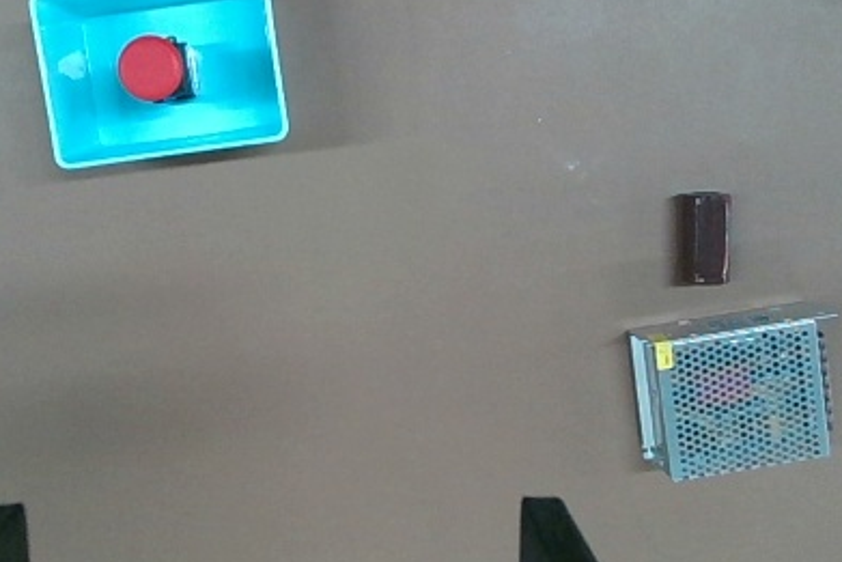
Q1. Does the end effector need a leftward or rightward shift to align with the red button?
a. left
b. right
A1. a.

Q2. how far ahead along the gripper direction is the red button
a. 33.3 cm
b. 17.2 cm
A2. a.

